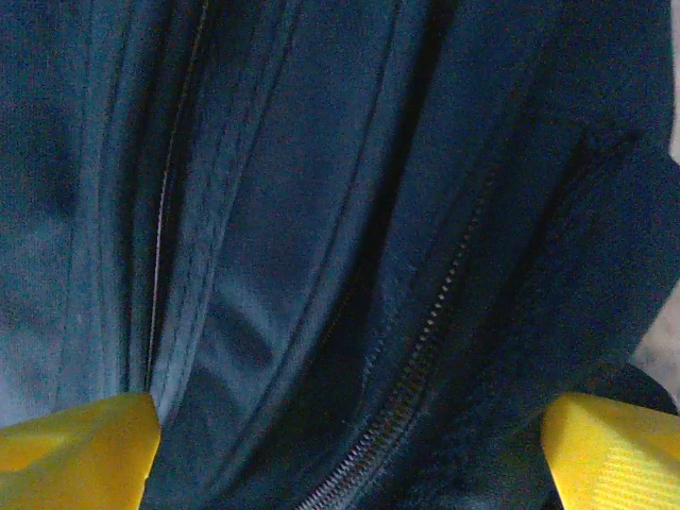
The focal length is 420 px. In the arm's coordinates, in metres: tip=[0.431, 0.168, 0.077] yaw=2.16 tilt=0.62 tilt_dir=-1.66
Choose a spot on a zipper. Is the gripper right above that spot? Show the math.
Zipper: at (425, 362)
Where the gripper would land: (362, 401)
Error right in the picture ≈ 0.014 m
Error up in the picture ≈ 0.011 m
Picture right, in the arm's axes = (cos(yaw), sin(yaw)) = (cos(2.16), sin(2.16)) = (-0.556, 0.831)
Picture up, in the arm's axes = (-sin(yaw), cos(yaw)) = (-0.831, -0.556)
Move = error right · picture right + error up · picture up = 0.014 · (-0.556, 0.831) + 0.011 · (-0.831, -0.556) = (-0.017, 0.006) m
Goal = tip + move = (0.431, 0.168) + (-0.017, 0.006) = (0.414, 0.174) m
Length of the move = √((-0.017)² + 0.006²) = 0.018 m
Lined up (within 0.02 m)? 0.018 < 0.02, so yes
